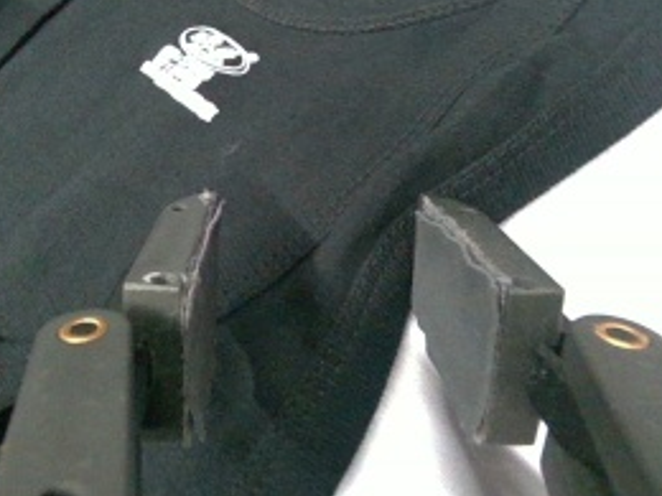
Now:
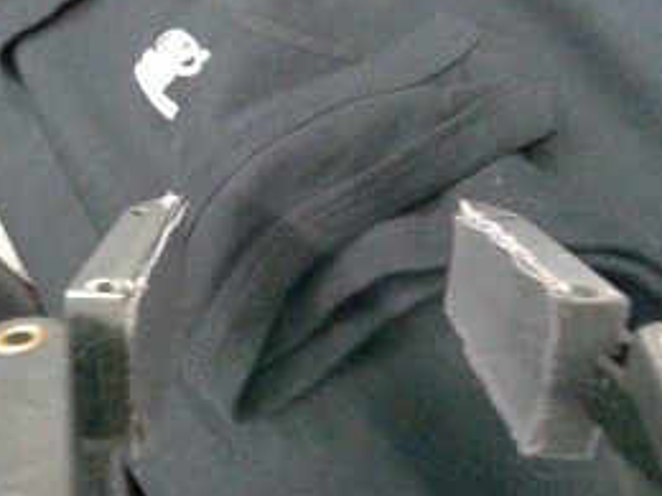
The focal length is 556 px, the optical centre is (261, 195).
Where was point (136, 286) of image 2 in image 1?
on the gripper
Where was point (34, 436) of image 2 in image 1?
on the gripper
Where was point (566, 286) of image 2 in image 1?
on the gripper
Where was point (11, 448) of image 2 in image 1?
on the gripper
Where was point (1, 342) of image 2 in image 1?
on the gripper
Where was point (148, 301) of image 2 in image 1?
on the gripper
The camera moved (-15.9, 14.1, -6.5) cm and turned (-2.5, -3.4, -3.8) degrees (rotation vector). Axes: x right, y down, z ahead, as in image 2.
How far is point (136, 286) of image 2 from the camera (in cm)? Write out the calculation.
In image 1: it moves with the camera, so can't triangulate
Estimated depth: about 7.2 cm
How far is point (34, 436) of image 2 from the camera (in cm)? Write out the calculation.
In image 1: it moves with the camera, so can't triangulate
Estimated depth: about 5.0 cm
